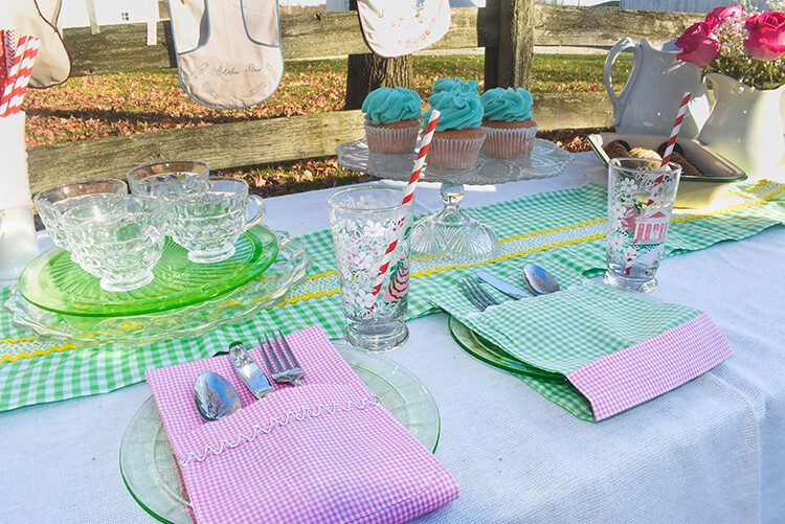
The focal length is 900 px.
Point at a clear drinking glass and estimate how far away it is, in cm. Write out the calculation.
Position in the image: (364, 260)
Opposite edges: (366, 187), (379, 350)
Apparent size = sqrt((379 - 366)^2 + (350 - 187)^2) = 164 px
Physical size: about 14.7 cm
Distance from the camera = focal length * physical size / apparent size = 900 * 14.7 / 164 = 80.7 cm
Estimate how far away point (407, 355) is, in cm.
80.8
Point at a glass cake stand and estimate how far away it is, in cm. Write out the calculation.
Position in the image: (451, 218)
Opposite edges: (340, 165), (570, 161)
Apparent size = sqrt((570 - 340)^2 + (165 - 161)^2) = 230 px
Physical size: about 26.8 cm
Distance from the camera = focal length * physical size / apparent size = 900 * 26.8 / 230 = 104.9 cm
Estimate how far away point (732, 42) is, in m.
1.18
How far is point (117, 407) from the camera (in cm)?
74.6
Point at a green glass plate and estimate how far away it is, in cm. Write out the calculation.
Position in the image: (154, 297)
Opposite edges: (22, 295), (271, 264)
Apparent size = sqrt((271 - 22)^2 + (295 - 264)^2) = 251 px
Physical size: about 24.3 cm
Distance from the camera = focal length * physical size / apparent size = 900 * 24.3 / 251 = 87.1 cm
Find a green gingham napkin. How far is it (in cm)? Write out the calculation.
Position in the image: (600, 343)
Opposite edges: (436, 303), (723, 360)
Apparent size = sqrt((723 - 436)^2 + (360 - 303)^2) = 293 px
Physical size: about 24.8 cm
Distance from the camera = focal length * physical size / apparent size = 900 * 24.8 / 293 = 76.2 cm
